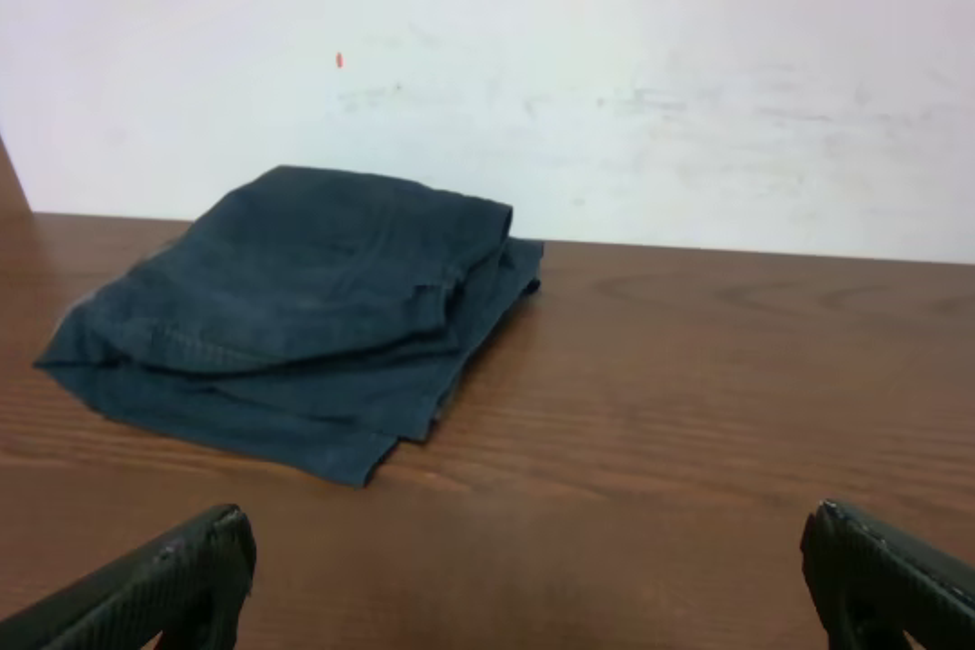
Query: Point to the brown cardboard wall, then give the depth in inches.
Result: No brown cardboard wall visible.
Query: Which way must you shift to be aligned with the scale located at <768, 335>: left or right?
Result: Not in frame.
